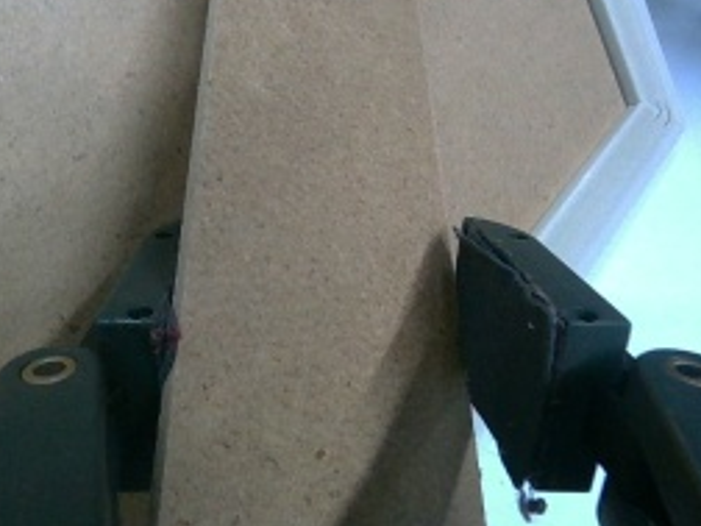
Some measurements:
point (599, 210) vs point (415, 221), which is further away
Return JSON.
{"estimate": "point (599, 210)"}
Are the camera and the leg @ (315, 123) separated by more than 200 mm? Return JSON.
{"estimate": false}
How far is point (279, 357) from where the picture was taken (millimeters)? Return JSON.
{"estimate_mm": 85}
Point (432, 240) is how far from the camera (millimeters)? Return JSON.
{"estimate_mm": 102}
